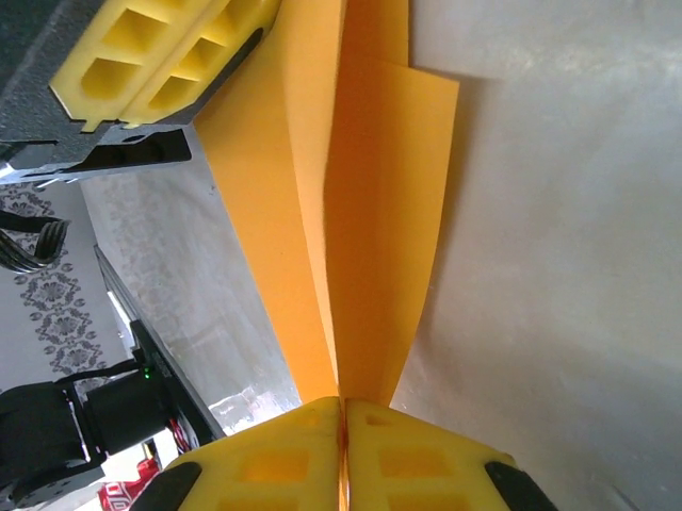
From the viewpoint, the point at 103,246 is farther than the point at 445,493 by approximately 45.1 centimeters.
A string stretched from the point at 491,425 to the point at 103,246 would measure 53.6 centimeters.
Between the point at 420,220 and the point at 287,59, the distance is 4.6 centimeters.
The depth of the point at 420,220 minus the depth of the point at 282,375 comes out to -8.2 centimeters.
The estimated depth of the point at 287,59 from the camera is 9.0 centimeters.
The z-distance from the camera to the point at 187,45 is 8.0 centimeters.
